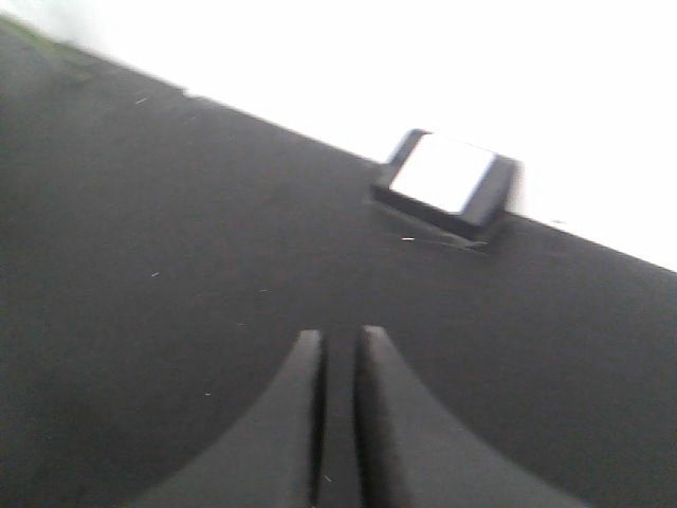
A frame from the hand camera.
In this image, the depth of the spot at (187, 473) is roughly 7 cm.
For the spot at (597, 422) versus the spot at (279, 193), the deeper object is the spot at (279, 193).
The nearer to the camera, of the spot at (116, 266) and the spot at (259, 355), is the spot at (259, 355).
